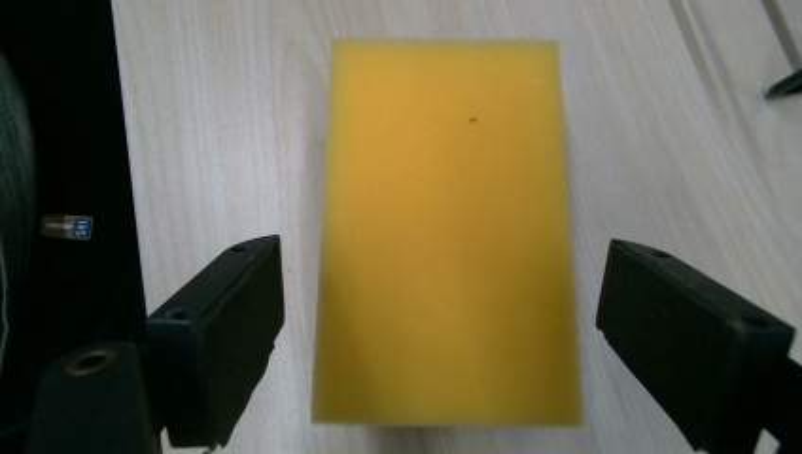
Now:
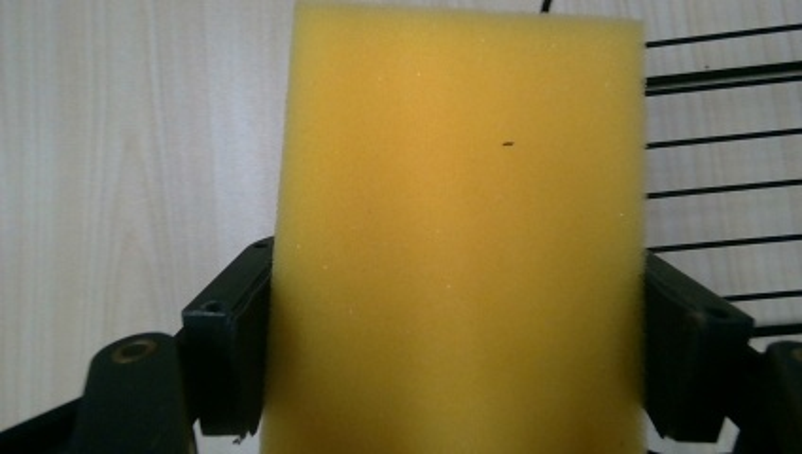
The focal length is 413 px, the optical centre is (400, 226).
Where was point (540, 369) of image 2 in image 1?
out of view
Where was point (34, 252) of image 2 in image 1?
[185, 73]
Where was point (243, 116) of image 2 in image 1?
out of view
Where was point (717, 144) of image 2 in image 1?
out of view
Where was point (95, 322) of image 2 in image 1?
[265, 135]
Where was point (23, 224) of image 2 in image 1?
[169, 46]
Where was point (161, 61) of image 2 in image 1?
out of view
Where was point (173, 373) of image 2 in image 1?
on the gripper
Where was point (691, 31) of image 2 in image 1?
out of view
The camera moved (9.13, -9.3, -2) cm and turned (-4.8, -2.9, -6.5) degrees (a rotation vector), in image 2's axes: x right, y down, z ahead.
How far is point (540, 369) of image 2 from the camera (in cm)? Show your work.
Same point in image 1: out of view, so can't triangulate
Estimated depth ≈ 6.4 cm
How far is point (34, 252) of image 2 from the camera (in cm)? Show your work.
Same point in image 1: (185, 73)
Lens distortion: small
Without the rotation = (185, 73) rotated by (4.8, 2.9, 6.5) degrees = (224, 14)
Disparity in y = 14 − 252 = -238 px
Pixels from centre = 14 − 226 = -212 px
Depth = (focal length × move down − pixels from centre × move ahead) ÷ disparity = (413 × (-9.3) − (-212) × (-2)) ÷ (-238) = (-3840.9 − 424) ÷ (-238) = -4264.9 ÷ (-238) = 17.9 cm
